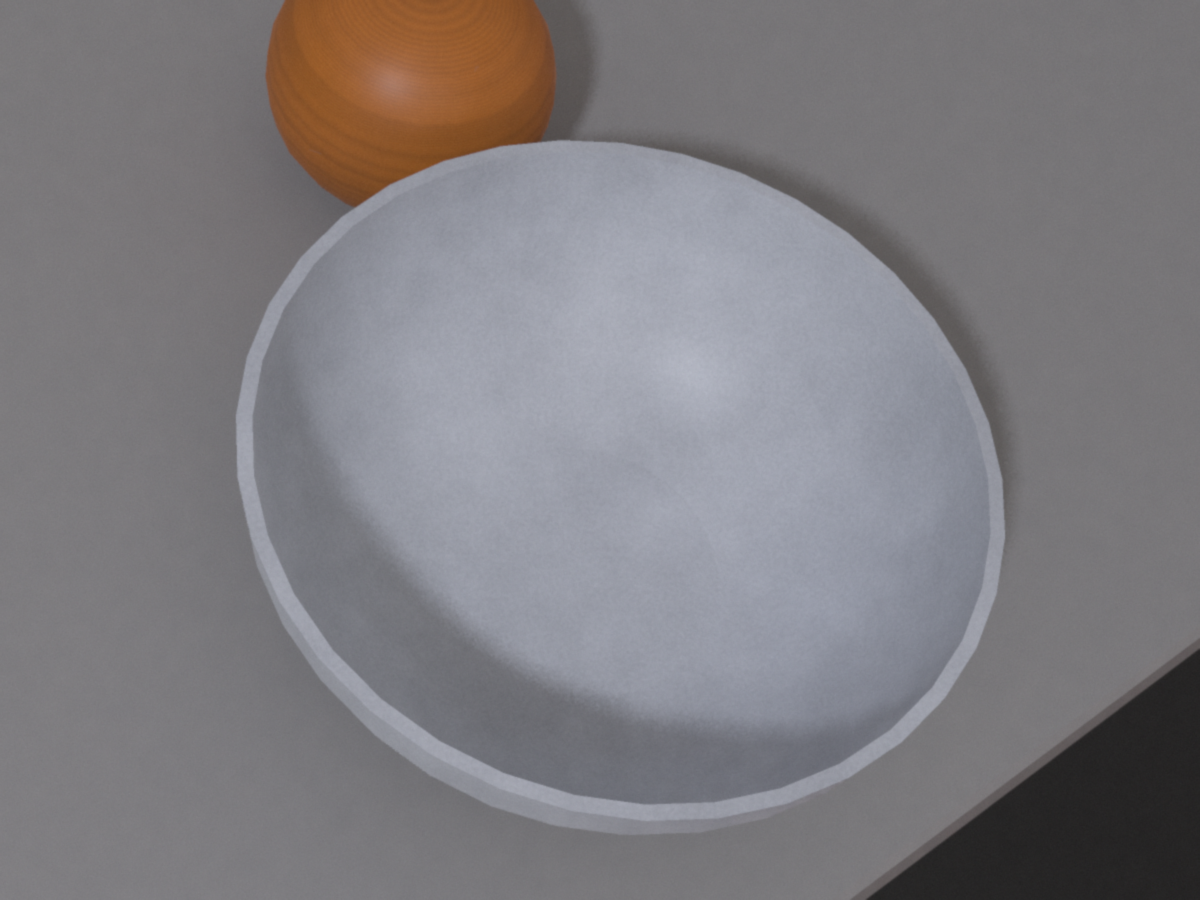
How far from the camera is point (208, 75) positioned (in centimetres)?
48.9

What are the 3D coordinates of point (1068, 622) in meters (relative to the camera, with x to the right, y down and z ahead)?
(0.105, 0.039, 0.458)

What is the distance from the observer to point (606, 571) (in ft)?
1.432

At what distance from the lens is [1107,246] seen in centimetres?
51.8

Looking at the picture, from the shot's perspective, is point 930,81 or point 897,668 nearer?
point 897,668

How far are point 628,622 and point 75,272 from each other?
0.146m

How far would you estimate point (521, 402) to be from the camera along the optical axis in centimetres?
45.2

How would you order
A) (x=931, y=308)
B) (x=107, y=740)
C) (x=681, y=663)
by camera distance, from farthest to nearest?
(x=931, y=308)
(x=681, y=663)
(x=107, y=740)

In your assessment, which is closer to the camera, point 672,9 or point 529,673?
point 529,673

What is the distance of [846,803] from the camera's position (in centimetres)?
42.4

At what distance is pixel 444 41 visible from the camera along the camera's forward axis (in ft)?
1.418

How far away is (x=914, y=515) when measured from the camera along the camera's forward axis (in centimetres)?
42.7

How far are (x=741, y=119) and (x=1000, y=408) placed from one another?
10.0cm

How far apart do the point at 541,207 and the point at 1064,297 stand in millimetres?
146

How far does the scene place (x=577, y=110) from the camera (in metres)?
0.506

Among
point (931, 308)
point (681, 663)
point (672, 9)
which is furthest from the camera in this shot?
point (672, 9)

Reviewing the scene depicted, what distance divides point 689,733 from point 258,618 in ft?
0.301

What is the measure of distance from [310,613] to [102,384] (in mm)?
85

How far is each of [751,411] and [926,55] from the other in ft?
0.460

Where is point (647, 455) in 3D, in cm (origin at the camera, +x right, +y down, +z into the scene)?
(1.1, 0.1, 45.3)

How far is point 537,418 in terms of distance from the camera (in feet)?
1.481

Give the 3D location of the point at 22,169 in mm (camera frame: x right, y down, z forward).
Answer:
(-132, -64, 465)

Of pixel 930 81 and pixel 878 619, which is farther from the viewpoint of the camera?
pixel 930 81
